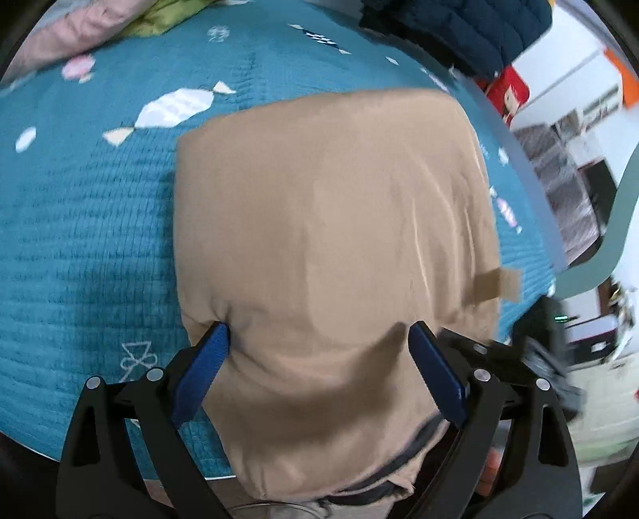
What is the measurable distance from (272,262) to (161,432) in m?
0.081

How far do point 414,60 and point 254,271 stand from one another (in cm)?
108.7

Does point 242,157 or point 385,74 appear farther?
point 385,74

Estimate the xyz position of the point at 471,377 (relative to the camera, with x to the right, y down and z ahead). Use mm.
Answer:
(57, 44, 70)

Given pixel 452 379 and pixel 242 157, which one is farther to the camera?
pixel 242 157

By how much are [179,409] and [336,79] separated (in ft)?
1.638

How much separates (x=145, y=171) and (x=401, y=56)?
93.0 cm

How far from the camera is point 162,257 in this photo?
168 mm

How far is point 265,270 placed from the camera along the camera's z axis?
106 millimetres

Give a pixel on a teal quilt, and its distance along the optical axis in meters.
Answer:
[255, 67], 0.293 meters

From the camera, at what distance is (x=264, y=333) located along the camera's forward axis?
106mm

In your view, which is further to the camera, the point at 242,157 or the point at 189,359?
the point at 242,157

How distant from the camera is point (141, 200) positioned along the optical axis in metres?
0.170

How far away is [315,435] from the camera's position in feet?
0.343

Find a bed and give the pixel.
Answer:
(80, 223)

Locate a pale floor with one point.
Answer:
(599, 407)

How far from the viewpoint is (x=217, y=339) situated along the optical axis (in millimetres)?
98

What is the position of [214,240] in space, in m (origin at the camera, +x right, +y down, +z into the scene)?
(-0.048, -0.009, 0.108)

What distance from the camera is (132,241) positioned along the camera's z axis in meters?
0.158

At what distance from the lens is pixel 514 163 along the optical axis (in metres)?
0.781
